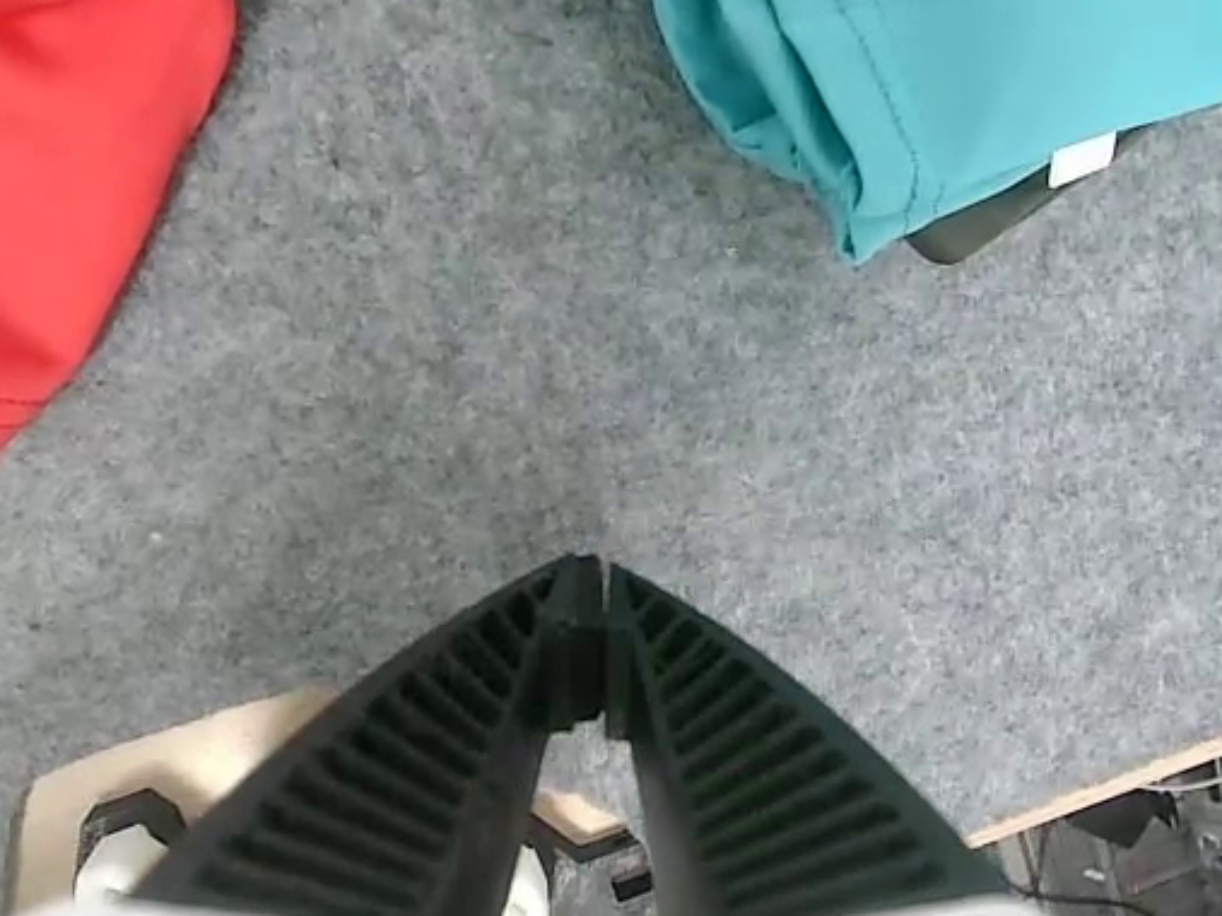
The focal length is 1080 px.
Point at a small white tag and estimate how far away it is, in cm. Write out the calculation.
Pixel: (1076, 160)
Opposite edges: (1049, 172), (1113, 146)
Apparent span = sqrt((1113 - 1049)^2 + (172 - 146)^2) = 69 px
Real span ≈ 1.4 cm
Distance from the camera = focal length * real span / apparent span = 1080 * 1.4 / 69 = 21.9 cm
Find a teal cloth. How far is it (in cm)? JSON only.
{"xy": [900, 15], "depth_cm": 19.1}
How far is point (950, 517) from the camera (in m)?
0.259
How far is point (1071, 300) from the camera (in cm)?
25.3
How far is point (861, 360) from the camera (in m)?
0.248
